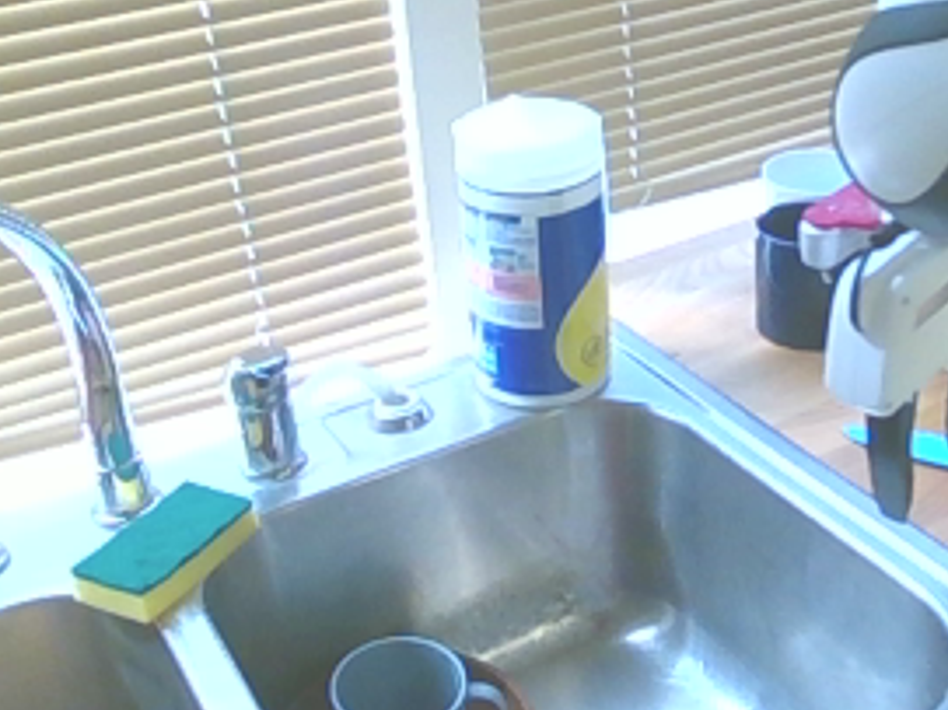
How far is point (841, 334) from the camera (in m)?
0.697
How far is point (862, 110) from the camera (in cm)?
58.2
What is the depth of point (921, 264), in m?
0.697
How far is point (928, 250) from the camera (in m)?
0.707
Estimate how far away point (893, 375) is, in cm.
69.7
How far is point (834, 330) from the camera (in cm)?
70.0
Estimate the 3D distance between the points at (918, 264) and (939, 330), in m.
0.054
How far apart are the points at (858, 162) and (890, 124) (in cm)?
2.8
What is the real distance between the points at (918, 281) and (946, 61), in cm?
17.5
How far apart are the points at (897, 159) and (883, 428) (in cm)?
22.9
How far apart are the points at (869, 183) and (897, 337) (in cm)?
12.8
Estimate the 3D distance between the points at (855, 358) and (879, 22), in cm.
18.6
